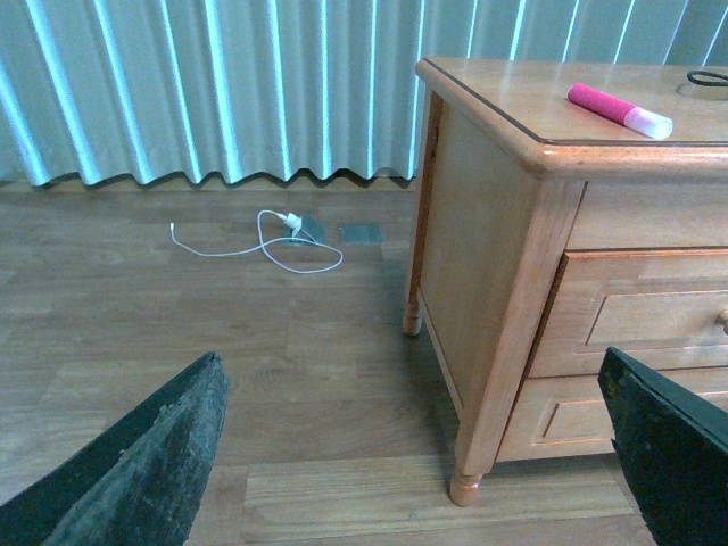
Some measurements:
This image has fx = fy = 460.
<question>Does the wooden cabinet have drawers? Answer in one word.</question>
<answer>Yes</answer>
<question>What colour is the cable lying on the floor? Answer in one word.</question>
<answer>White</answer>
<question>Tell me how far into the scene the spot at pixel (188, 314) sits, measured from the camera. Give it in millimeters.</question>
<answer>~954 millimetres</answer>
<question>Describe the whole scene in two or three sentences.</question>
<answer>A wooden cabinet with drawers stands on a grey-brown wood floor, with a pink marker-like tube and part of a black cord or loop on its top. Behind it hangs a pale blue curtain, and a white cable is plugged into a floor outlet. Two dark gripper fingers show at the lower left and right edges.</answer>
